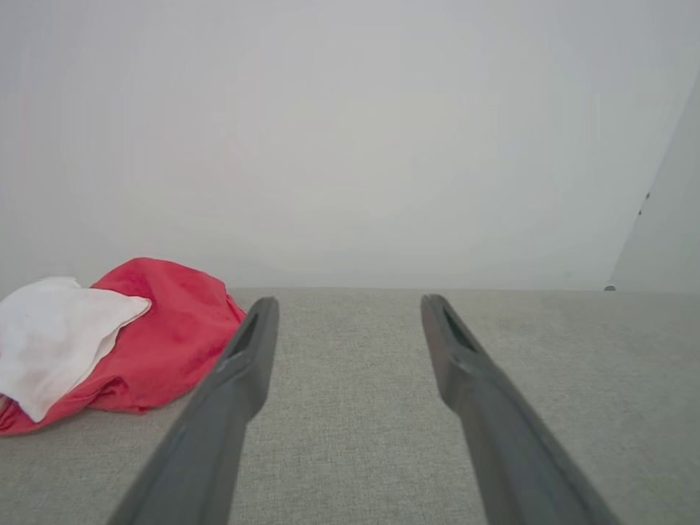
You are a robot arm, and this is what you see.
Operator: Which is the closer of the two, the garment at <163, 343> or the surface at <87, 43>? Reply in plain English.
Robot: The garment at <163, 343> and the surface at <87, 43> differ in depth, and the closer of them is the garment at <163, 343>.
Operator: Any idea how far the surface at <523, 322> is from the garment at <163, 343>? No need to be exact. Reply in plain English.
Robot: A string stretched from the surface at <523, 322> to the garment at <163, 343> would measure 37 centimeters.
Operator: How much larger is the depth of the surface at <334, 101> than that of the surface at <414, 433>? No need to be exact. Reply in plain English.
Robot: Compared with the surface at <414, 433>, the surface at <334, 101> is farther from the lens by 25 centimeters.
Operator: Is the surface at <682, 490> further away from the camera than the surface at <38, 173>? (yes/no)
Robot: no
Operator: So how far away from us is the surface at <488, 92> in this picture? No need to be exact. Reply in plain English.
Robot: Seen from the camera, the surface at <488, 92> lies at a depth of 55 centimeters.
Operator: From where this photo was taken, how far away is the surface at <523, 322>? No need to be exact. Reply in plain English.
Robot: The photo places the surface at <523, 322> at a depth of 41 centimeters.
